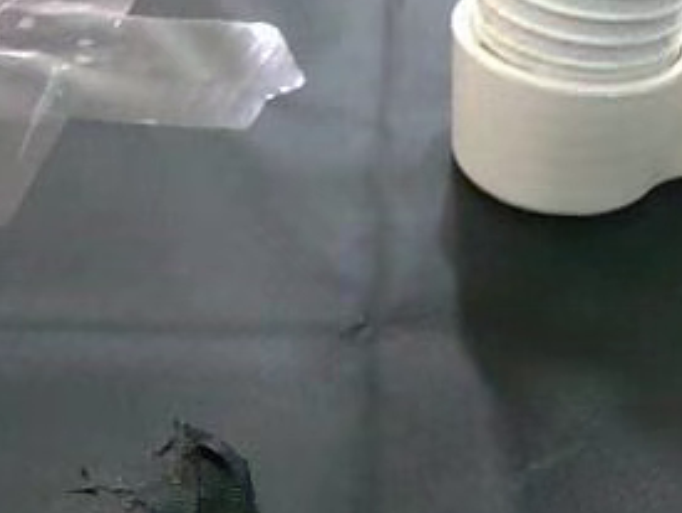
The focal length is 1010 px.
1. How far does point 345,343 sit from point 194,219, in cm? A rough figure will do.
About 6 cm.
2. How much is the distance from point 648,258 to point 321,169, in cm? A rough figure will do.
About 9 cm.
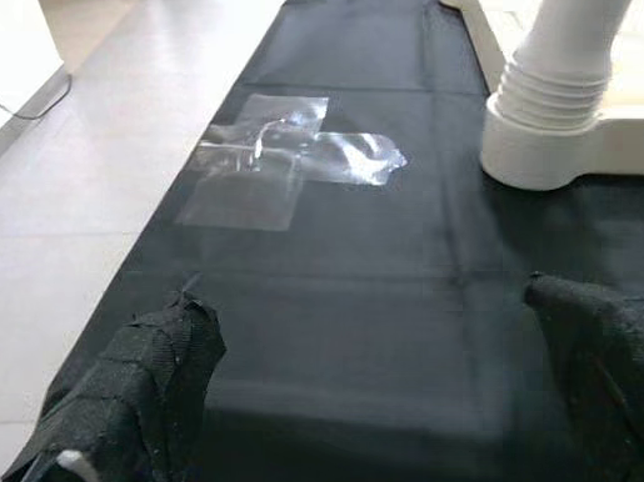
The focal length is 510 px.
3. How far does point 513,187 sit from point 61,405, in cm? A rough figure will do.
About 28 cm.
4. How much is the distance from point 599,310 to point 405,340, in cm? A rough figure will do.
About 15 cm.
